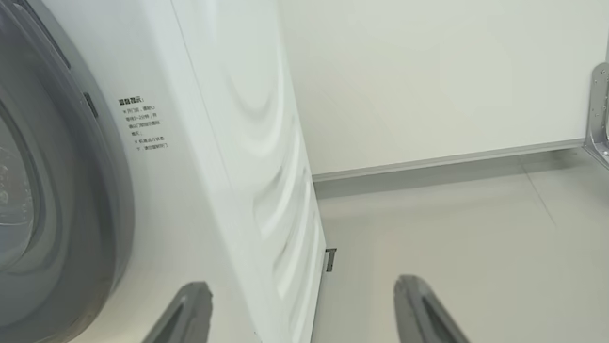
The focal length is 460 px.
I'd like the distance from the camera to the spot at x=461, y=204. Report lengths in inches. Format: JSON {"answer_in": 40.4}
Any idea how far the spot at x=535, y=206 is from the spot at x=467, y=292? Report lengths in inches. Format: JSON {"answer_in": 11.8}
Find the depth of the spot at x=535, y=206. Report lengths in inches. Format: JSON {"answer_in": 37.5}
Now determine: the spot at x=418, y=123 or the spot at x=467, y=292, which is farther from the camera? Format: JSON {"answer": "spot at x=418, y=123"}
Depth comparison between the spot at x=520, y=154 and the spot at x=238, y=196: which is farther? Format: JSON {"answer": "spot at x=520, y=154"}
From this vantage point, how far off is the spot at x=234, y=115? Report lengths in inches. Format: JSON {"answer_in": 19.6}
